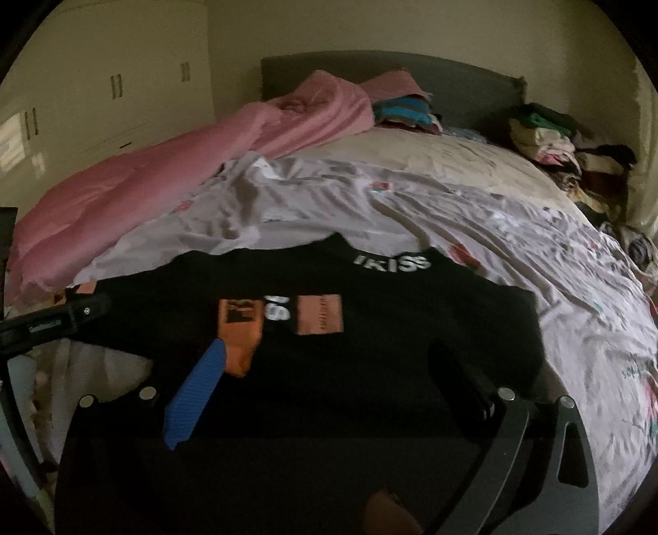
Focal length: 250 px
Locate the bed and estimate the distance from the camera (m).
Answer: column 514, row 255, 0.320 m
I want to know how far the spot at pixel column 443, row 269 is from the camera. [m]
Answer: roughly 0.284 m
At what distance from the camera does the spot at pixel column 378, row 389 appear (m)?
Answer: roughly 0.176 m
